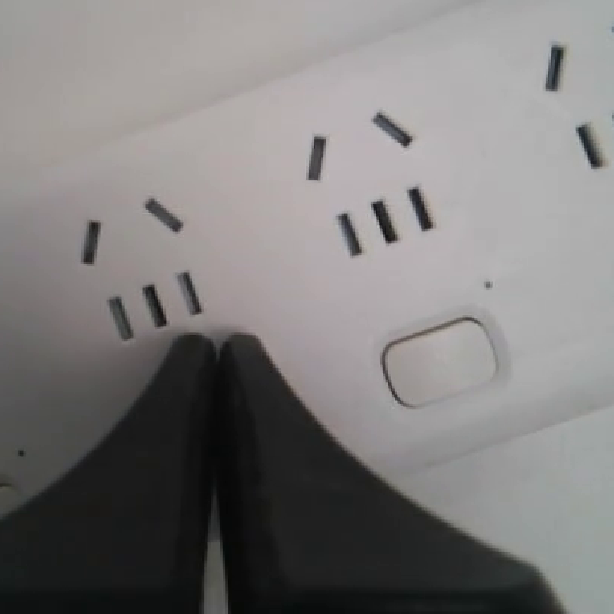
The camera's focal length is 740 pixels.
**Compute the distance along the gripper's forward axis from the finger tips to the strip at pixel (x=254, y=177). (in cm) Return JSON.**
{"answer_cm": 2.1}

